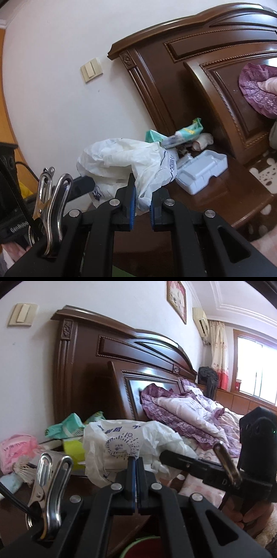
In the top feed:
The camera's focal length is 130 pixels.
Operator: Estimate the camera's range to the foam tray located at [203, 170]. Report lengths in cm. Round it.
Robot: 24
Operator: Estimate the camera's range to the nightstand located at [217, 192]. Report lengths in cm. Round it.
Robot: 20
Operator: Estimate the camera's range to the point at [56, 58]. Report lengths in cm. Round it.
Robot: 47
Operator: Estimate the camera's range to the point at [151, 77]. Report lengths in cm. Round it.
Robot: 43
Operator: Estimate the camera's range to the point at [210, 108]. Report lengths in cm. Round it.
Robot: 32
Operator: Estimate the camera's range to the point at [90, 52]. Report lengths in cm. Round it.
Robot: 45
